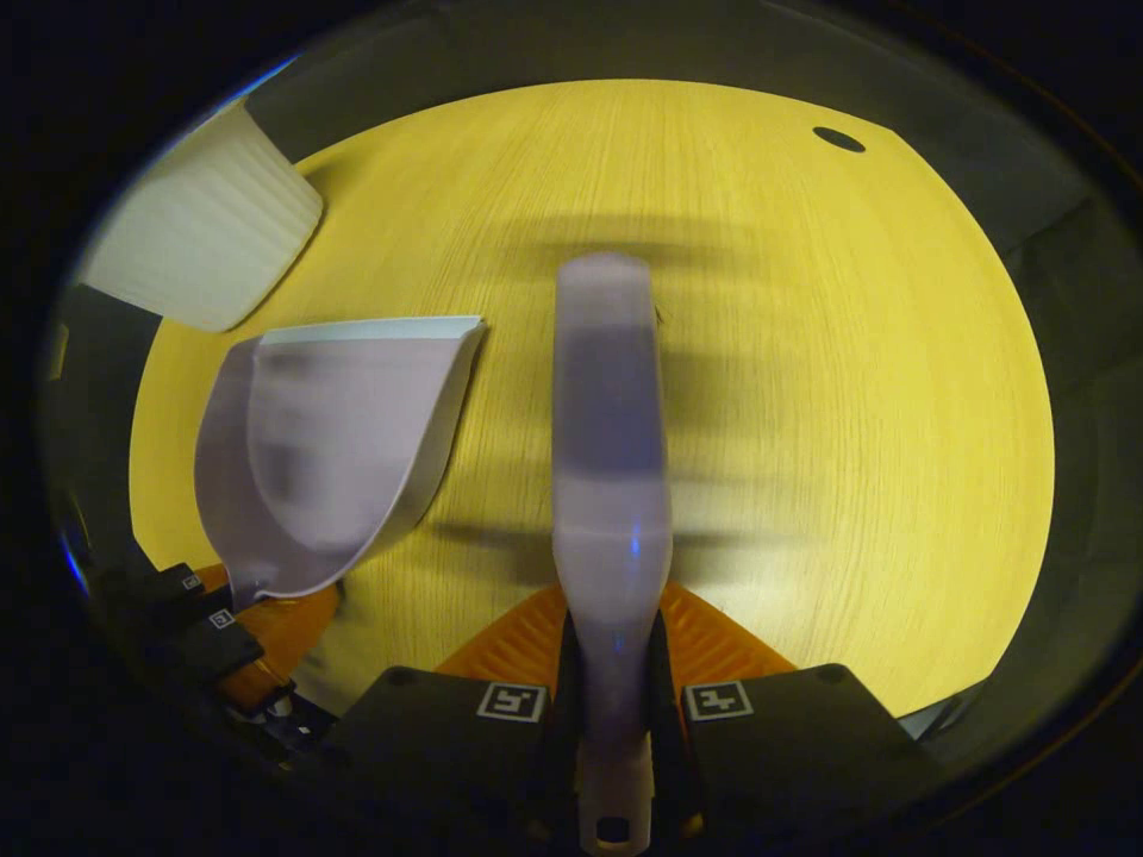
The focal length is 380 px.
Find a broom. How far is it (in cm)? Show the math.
Location: (609, 440)
Opposite edges: (554, 556), (670, 554)
Size in pixels = sqrt((670 - 554)**2 + (556 - 554)**2) = 116 px
Physical size ~ 3.3 cm
Depth = focal length * physical size / size in pixels = 380 * 3.3 / 116 = 10.8 cm
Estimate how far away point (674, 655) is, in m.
0.091
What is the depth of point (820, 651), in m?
0.145
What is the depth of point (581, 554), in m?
0.100
